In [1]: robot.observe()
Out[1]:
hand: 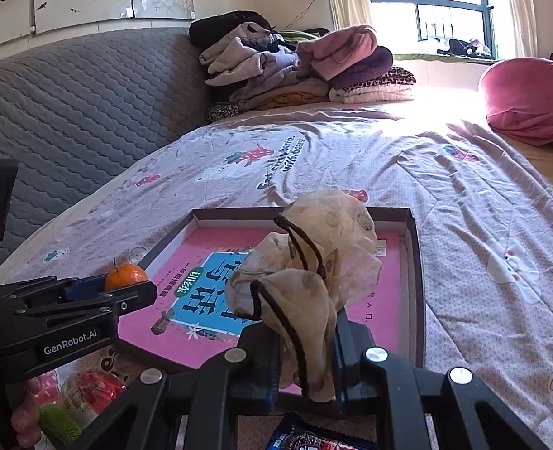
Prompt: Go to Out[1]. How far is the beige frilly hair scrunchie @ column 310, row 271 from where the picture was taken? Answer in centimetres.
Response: 9.8 cm

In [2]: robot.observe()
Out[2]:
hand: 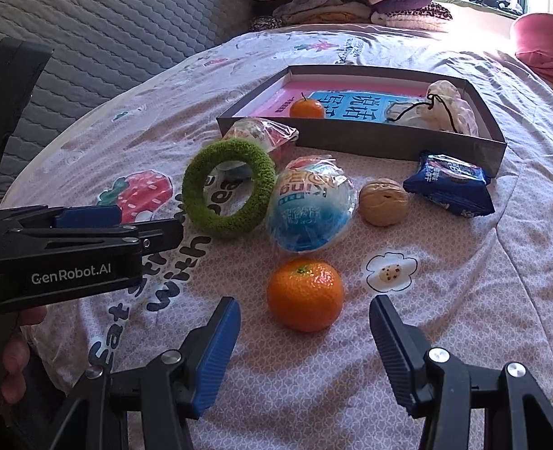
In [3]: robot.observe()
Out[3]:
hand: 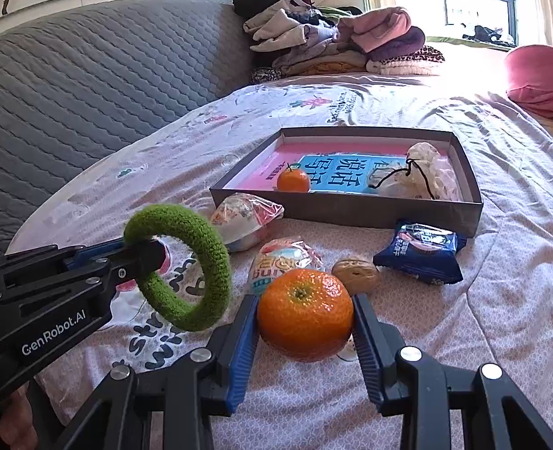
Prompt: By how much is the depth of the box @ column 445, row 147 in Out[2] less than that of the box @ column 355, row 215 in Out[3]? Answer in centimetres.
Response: 5.7 cm

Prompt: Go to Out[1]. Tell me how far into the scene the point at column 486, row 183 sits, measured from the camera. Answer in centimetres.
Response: 34.3 cm

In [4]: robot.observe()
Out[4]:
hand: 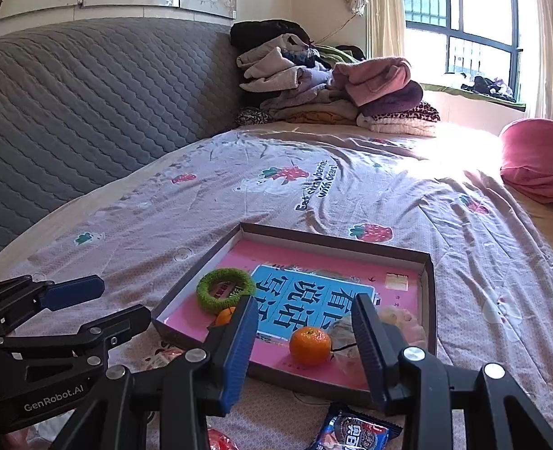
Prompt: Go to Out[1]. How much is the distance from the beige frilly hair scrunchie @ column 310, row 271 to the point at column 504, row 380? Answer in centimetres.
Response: 17.5 cm

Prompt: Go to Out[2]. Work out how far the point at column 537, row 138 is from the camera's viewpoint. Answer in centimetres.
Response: 22.7 cm

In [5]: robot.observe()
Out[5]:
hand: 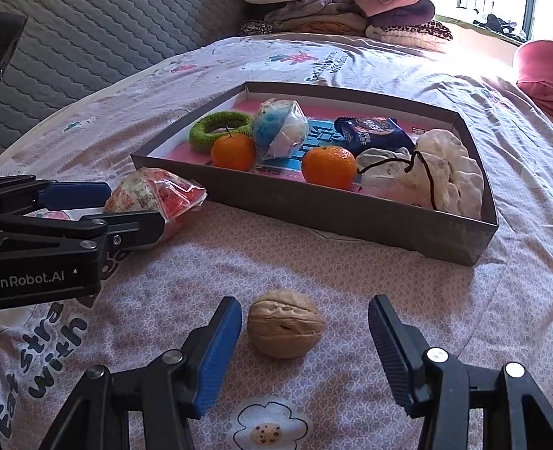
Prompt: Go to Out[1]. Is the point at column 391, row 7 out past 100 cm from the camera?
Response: Yes

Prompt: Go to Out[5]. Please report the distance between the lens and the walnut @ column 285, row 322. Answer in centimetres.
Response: 11.3 cm

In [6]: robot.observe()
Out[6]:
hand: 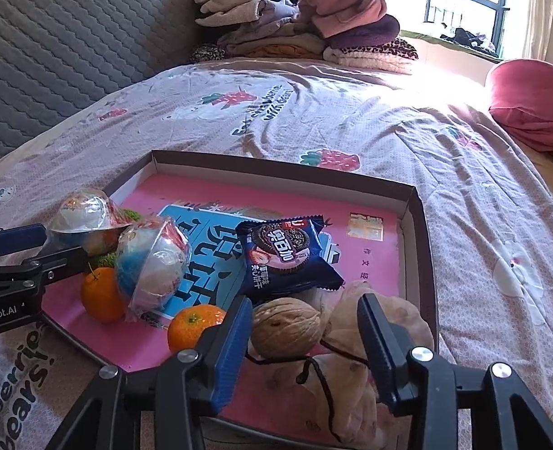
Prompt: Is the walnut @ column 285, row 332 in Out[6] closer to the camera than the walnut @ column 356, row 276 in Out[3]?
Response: Yes

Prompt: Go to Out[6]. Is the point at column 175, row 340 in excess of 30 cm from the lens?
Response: No

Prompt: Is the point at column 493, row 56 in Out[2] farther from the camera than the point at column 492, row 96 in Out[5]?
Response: Yes

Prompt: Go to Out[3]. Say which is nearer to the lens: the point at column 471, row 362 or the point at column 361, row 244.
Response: The point at column 471, row 362

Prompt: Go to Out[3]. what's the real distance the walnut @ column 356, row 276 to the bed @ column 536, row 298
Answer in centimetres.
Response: 15.3 cm

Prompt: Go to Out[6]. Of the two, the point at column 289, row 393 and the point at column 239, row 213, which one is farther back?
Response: The point at column 239, row 213

